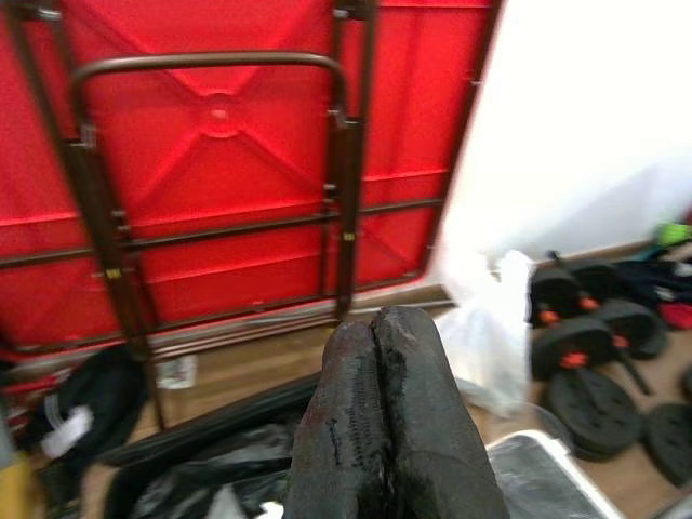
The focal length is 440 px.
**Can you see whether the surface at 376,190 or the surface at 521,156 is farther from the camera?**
surface at 521,156

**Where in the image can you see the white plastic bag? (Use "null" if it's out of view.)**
486,324

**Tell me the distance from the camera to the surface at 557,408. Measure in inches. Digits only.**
38.5

